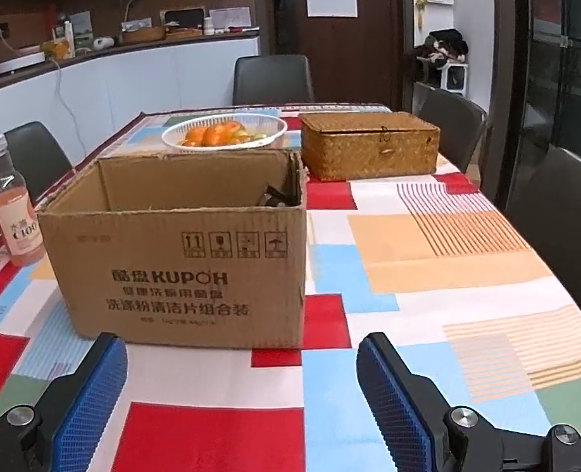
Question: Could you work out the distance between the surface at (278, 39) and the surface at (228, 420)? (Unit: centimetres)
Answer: 248.4 centimetres

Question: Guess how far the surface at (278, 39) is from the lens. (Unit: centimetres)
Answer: 232.4 centimetres

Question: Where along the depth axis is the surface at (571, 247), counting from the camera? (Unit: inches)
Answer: 21.1 inches

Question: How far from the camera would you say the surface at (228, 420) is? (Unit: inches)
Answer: 11.6 inches

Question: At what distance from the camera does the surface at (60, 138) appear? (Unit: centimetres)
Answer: 150.8 centimetres

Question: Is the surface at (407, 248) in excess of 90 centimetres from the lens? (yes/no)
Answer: No

